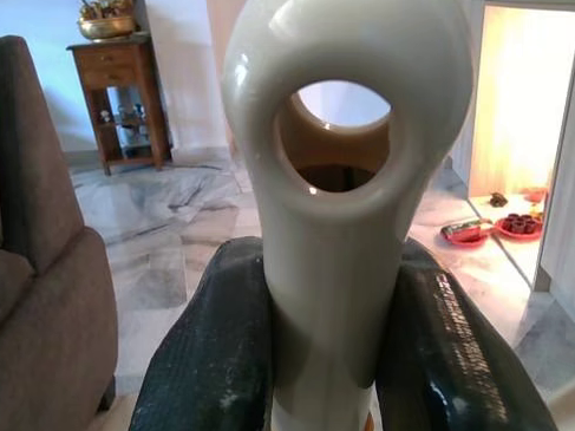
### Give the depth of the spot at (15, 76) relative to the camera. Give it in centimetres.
~79.4 cm

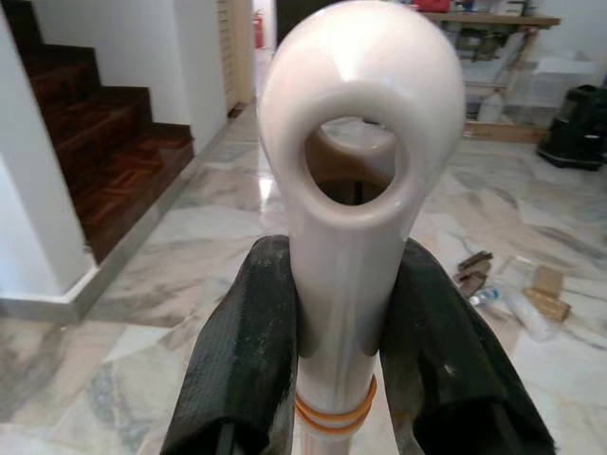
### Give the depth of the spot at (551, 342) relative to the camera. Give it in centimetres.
~104.4 cm

